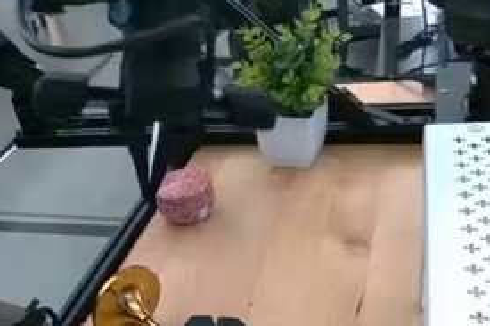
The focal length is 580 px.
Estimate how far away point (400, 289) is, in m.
0.47
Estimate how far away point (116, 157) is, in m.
2.69
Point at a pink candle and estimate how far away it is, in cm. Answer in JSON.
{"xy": [182, 196], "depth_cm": 60.0}
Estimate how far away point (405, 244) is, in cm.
51.9
